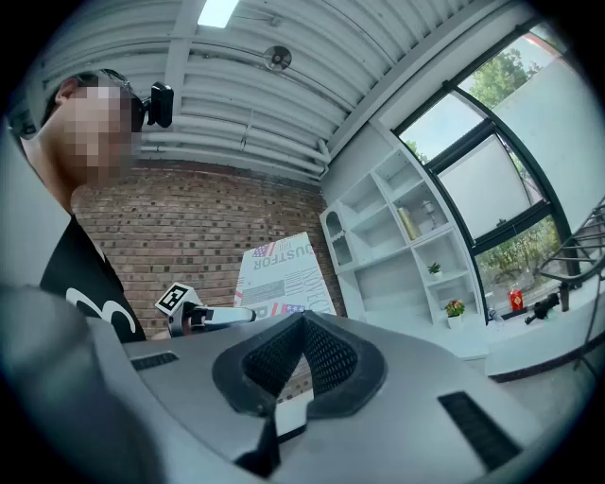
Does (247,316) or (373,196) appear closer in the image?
(247,316)

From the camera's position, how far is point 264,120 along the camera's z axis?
128.5 centimetres

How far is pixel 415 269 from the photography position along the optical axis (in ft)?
3.150

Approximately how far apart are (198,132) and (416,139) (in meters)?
2.264

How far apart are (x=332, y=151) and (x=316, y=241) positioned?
1.181 meters

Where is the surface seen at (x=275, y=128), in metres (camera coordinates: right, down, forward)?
(-0.322, -1.301, 1.373)

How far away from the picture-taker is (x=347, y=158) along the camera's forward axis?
158.7 cm

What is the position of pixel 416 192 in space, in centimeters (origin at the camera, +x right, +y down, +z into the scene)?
(75.4, -32.9, 78.5)

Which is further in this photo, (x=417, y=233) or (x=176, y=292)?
(x=417, y=233)

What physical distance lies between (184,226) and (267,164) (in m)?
1.025

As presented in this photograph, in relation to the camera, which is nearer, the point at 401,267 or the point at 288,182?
the point at 401,267

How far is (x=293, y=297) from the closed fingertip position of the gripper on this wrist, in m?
0.125

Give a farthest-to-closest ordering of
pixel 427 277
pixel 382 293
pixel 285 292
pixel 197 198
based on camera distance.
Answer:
pixel 382 293, pixel 197 198, pixel 427 277, pixel 285 292

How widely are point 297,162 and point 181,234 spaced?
1.318 meters

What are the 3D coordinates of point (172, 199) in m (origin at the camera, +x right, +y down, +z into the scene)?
(-1.068, -0.339, 0.900)

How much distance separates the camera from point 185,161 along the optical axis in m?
1.076

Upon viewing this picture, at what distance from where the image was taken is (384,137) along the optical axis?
1.164 meters

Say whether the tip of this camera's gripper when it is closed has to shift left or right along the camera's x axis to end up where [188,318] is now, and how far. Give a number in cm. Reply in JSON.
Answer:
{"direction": "left", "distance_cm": 18.7}

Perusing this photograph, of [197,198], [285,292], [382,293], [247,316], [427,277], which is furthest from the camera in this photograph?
[382,293]

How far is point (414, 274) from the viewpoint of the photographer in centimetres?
96.2

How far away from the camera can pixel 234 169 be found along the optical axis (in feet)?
4.402

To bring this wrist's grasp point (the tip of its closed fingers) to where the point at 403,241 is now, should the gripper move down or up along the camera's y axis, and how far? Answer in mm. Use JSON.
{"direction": "up", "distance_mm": 53}

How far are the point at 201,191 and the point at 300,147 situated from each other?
104.1cm

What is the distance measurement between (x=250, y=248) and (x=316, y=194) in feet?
3.895

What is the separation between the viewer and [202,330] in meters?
0.183

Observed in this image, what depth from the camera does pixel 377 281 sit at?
123.7 centimetres

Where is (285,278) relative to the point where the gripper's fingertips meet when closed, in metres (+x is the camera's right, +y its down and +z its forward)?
(-0.027, 0.014, 0.147)
